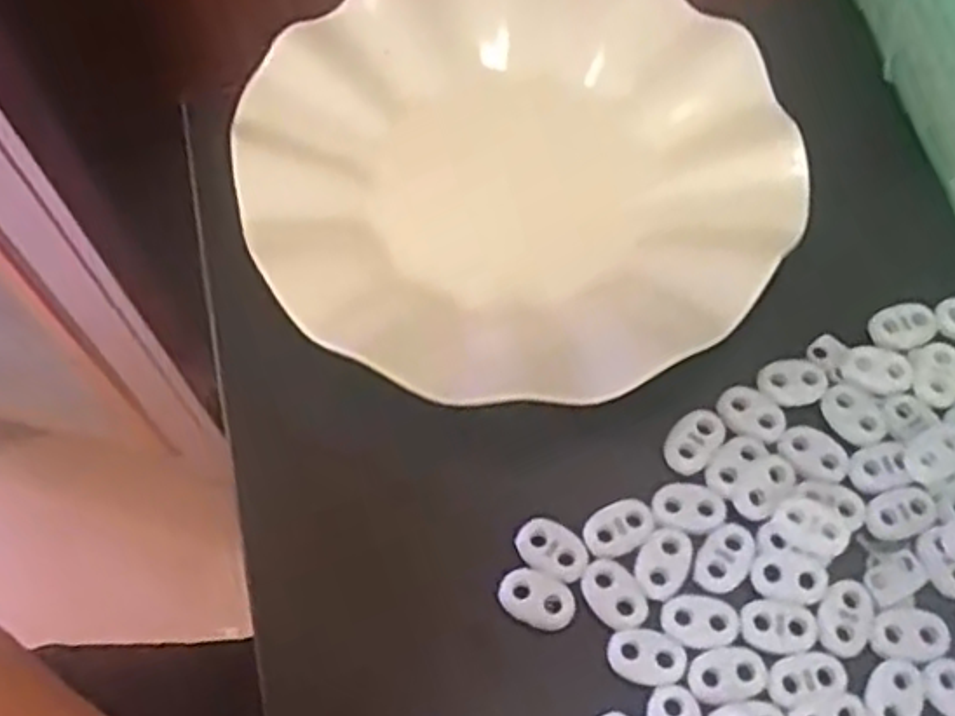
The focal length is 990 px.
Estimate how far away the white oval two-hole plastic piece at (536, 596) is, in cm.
29.3
